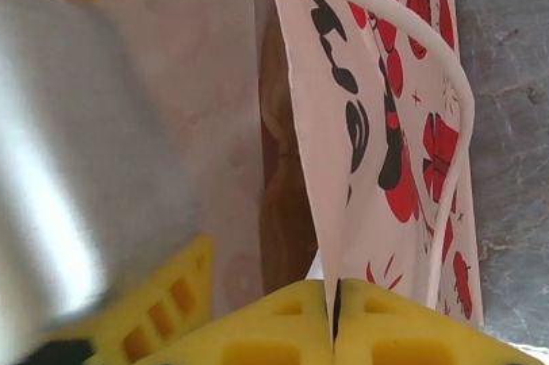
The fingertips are 9.3 inches off the work surface.
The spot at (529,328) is 0.0 inches above the work surface.
